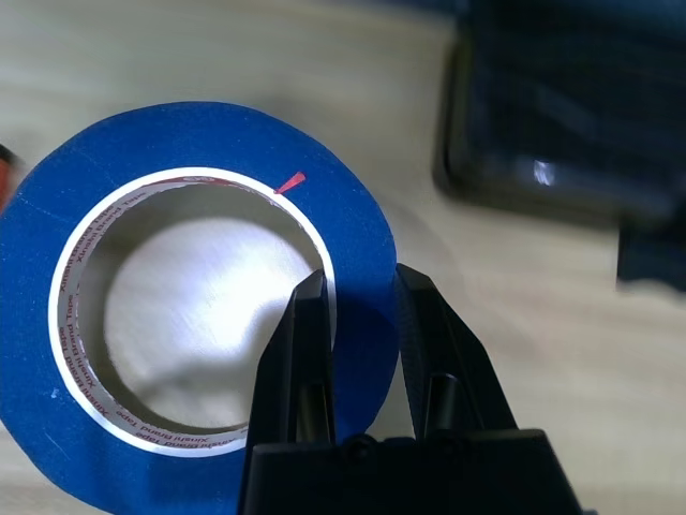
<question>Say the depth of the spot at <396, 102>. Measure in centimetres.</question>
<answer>20.2 centimetres from the camera.</answer>
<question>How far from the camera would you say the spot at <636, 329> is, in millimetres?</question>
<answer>Its depth is about 204 millimetres.</answer>
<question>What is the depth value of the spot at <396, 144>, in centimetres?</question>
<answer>I'd say 19.9 centimetres.</answer>
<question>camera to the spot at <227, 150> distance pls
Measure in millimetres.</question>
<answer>I'd estimate 129 millimetres.</answer>
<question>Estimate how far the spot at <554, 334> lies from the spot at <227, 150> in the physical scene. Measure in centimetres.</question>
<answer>About 16.6 centimetres.</answer>
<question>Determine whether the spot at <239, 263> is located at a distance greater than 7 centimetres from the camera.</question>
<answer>Yes.</answer>
